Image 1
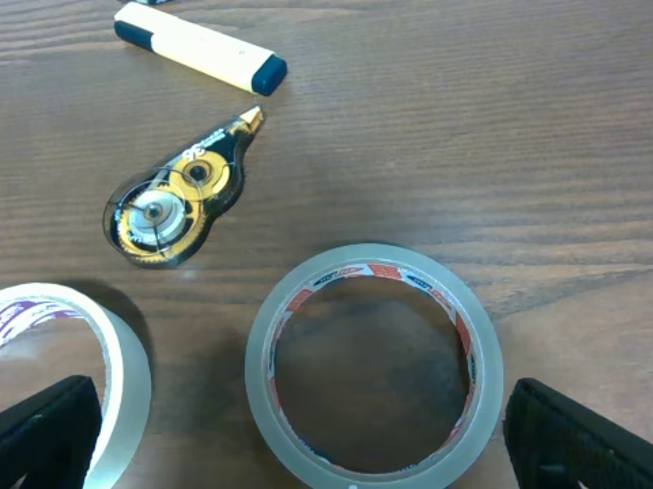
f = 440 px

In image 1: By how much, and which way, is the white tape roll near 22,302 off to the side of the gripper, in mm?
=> left: 113 millimetres
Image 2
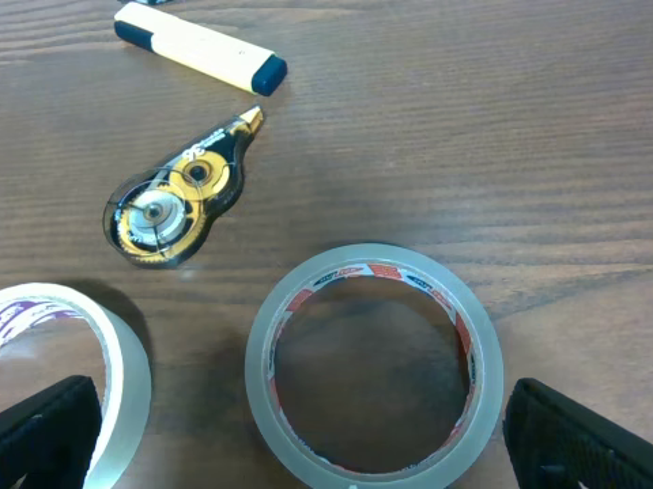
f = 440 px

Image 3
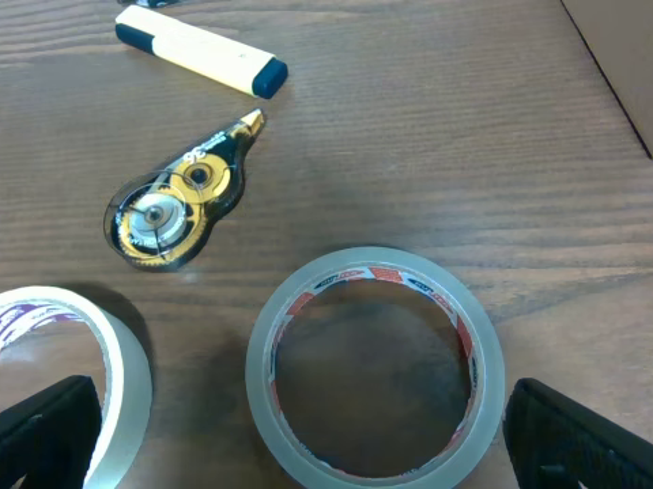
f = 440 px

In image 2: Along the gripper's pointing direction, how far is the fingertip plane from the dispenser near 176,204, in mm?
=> 121 millimetres
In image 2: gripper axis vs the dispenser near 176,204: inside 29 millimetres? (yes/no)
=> no
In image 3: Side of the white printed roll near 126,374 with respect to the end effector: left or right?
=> left
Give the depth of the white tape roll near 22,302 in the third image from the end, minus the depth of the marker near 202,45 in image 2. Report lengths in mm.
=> -70 millimetres
